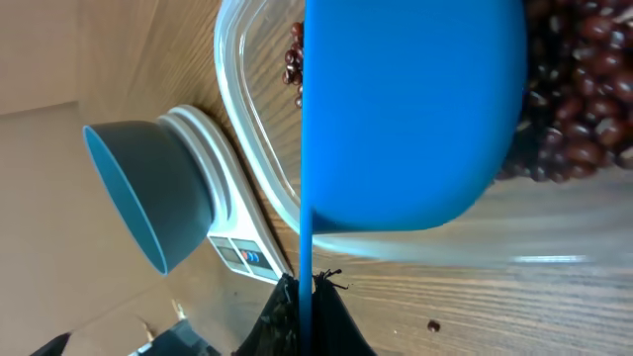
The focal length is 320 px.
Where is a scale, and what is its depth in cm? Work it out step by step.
Pixel: (240, 237)
Endpoints: (179, 106), (260, 279)
Apparent size = sqrt((260 - 179)^2 + (279 - 106)^2) = 191 px
Actual size: about 21.3 cm
Distance from the camera = focal length * actual size / apparent size = 320 * 21.3 / 191 = 35.7 cm
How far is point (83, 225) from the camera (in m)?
0.93
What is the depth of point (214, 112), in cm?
32.8
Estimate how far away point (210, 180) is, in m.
0.31
